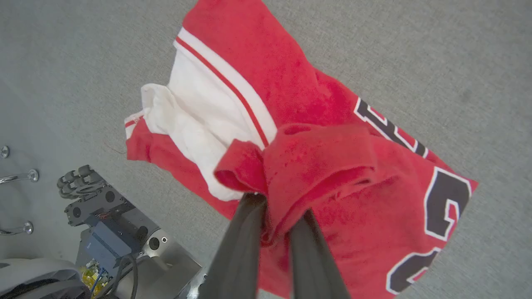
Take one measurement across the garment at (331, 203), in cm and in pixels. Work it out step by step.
Actual size ≈ 23.6 cm
Edges: (172, 70), (418, 277)
Size in pixels = √((418 − 172)² + (277 − 70)²) = 322 px
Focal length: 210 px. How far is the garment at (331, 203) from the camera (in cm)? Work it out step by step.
Distance from the camera = focal length × actual size / size in pixels = 210 × 23.6 / 322 = 15.4 cm
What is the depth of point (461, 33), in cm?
15.0
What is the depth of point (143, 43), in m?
0.193
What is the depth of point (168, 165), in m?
0.184
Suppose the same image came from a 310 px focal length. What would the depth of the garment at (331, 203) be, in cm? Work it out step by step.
Distance from the camera = focal length × actual size / size in pixels = 310 × 23.6 / 322 = 22.7 cm
